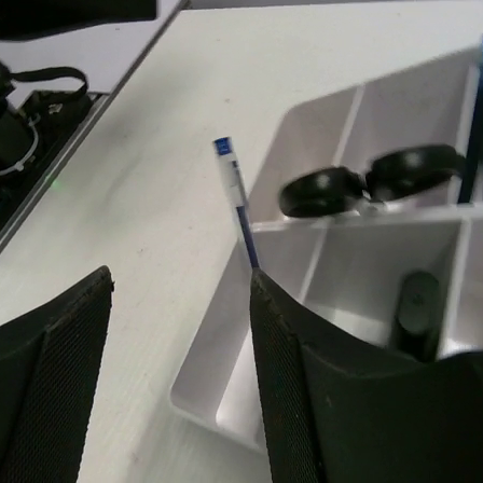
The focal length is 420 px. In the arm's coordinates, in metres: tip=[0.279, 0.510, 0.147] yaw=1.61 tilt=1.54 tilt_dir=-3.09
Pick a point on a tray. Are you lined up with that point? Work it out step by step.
Tray: pixel (219, 343)
Going straight down, the gripper lands at: (243, 386)
Offset right in the picture: about -0.007 m
Offset up in the picture: about 0.011 m
Picture right, in the arm's axes = (cos(yaw), sin(yaw)) = (cos(1.61), sin(1.61)) = (-0.039, 0.999)
Picture up, in the arm's axes = (-sin(yaw), cos(yaw)) = (-0.999, -0.039)
Move = offset right * picture right + offset up * picture up = -0.007 * (-0.039, 0.999) + 0.011 * (-0.999, -0.039) = (-0.011, -0.007) m
Goal = tip + move = (0.279, 0.510) + (-0.011, -0.007) = (0.268, 0.503) m
Length of the move = sqrt((-0.011)^2 + (-0.007)^2) = 0.013 m
Lined up (within 0.02 m)? 0.013 < 0.02, so yes
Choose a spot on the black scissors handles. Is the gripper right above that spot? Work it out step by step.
Black scissors handles: pixel (370, 181)
Going straight down, the gripper lands at: (243, 386)
Offset right in the picture: about 0.069 m
Offset up in the picture: about 0.024 m
Picture right, in the arm's axes = (cos(yaw), sin(yaw)) = (cos(1.61), sin(1.61)) = (-0.039, 0.999)
Picture up, in the arm's axes = (-sin(yaw), cos(yaw)) = (-0.999, -0.039)
Move = offset right * picture right + offset up * picture up = 0.069 * (-0.039, 0.999) + 0.024 * (-0.999, -0.039) = (-0.027, 0.068) m
Goal = tip + move = (0.279, 0.510) + (-0.027, 0.068) = (0.252, 0.578) m
Length of the move = sqrt((-0.027)^2 + 0.068^2) = 0.073 m
Lined up (within 0.02 m)? 0.073 >= 0.02, so no
